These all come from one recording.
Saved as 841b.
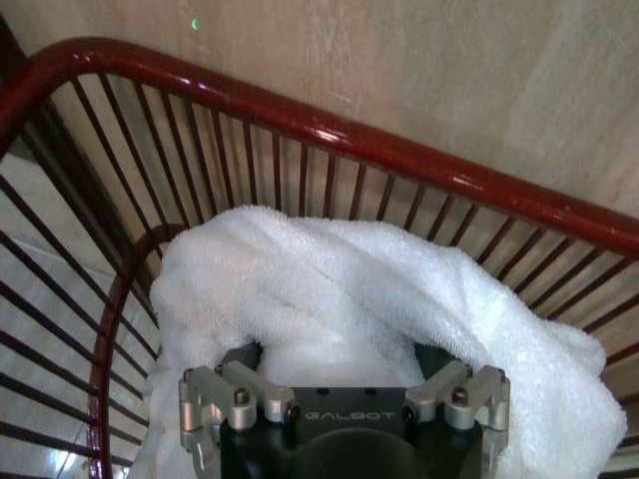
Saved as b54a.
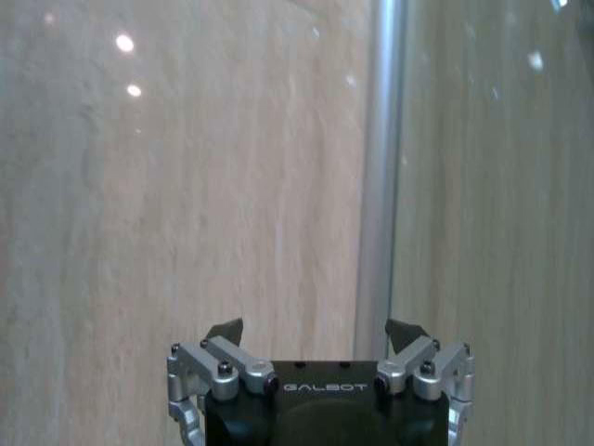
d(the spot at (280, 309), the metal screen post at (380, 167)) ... 200 mm
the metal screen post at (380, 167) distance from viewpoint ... 418 mm
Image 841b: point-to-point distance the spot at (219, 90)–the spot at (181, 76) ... 24 mm
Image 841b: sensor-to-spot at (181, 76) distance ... 199 mm
